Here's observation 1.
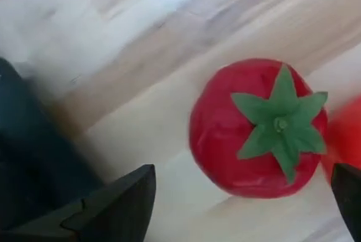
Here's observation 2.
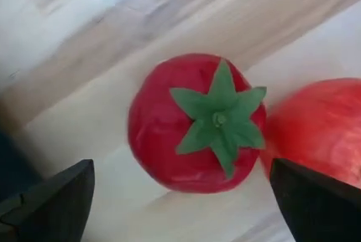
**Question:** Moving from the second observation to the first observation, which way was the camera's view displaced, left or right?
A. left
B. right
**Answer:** A

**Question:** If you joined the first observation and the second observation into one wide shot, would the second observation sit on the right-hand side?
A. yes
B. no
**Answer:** A

